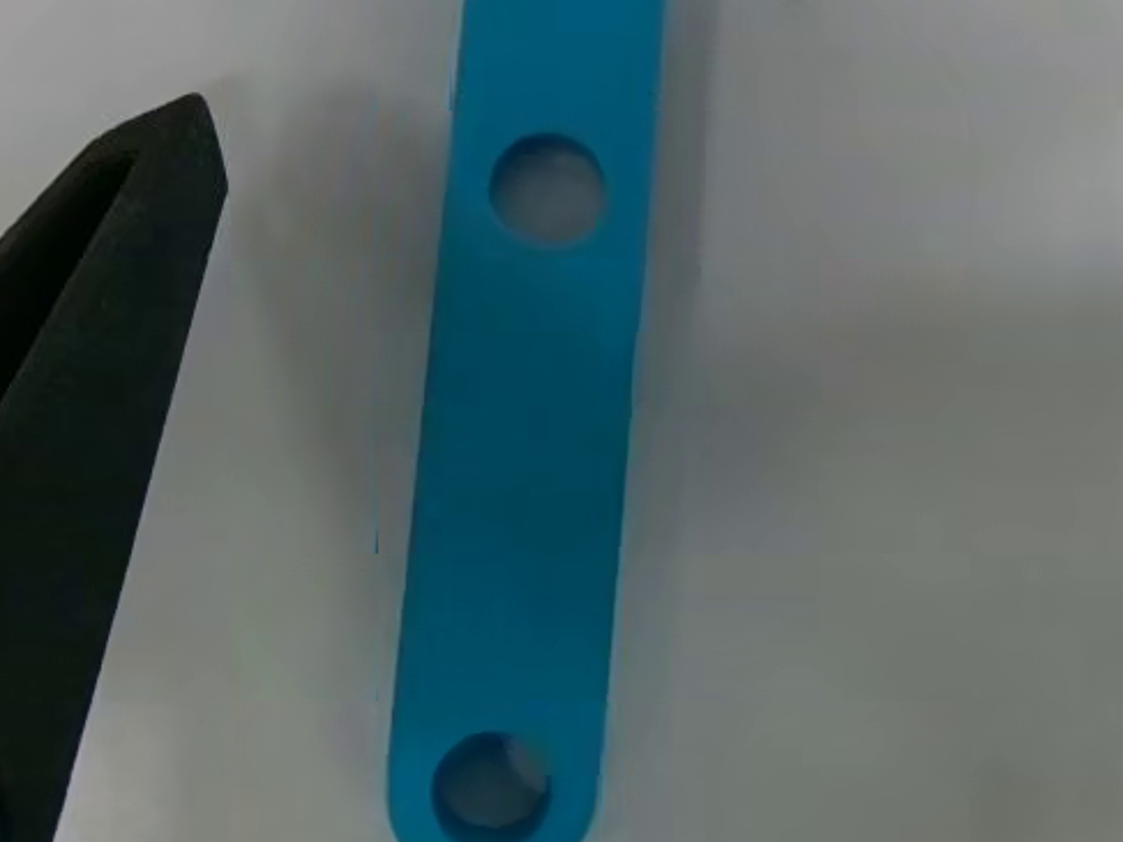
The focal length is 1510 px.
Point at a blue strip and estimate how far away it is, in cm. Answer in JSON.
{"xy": [524, 437], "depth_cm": 13.0}
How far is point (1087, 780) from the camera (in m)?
0.14
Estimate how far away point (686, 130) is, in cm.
14.5
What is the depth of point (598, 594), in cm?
12.9
